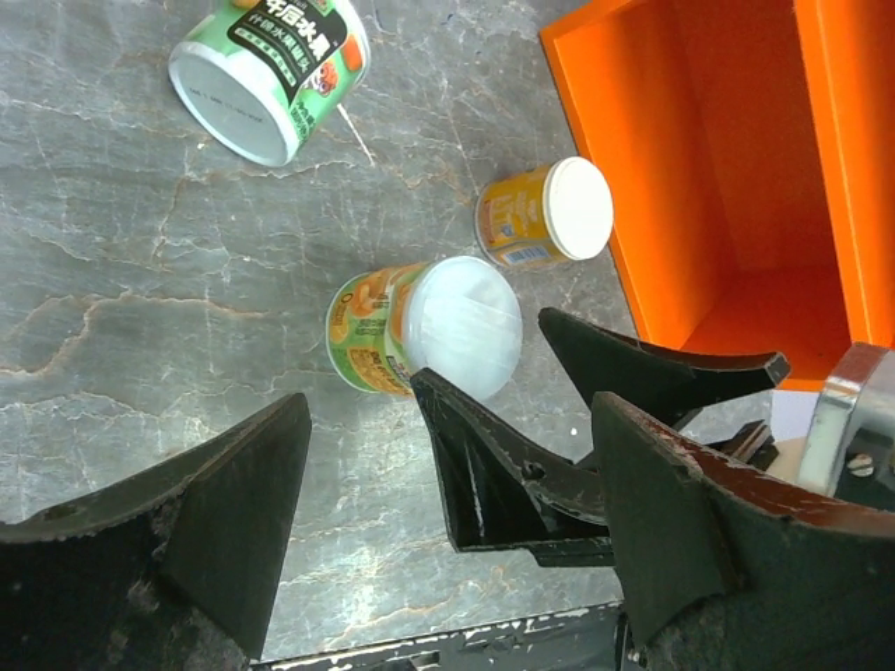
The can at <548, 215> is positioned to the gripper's right.
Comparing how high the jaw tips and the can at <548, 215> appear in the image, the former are lower.
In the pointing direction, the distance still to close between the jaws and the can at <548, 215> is 0.194 meters.
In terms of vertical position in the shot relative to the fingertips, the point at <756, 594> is further down.
